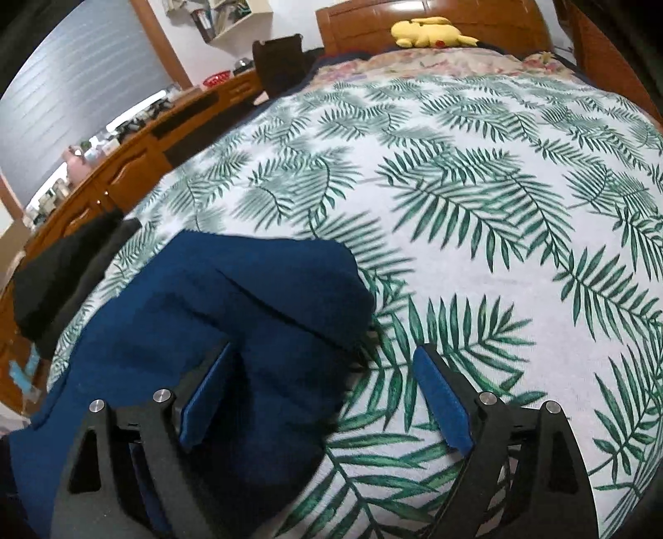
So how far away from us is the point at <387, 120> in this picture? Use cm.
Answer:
33.3 centimeters
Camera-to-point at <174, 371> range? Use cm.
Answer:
9.8 centimeters
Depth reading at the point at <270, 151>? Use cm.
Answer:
38.8 centimeters
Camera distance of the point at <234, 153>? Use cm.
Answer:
46.3 centimeters
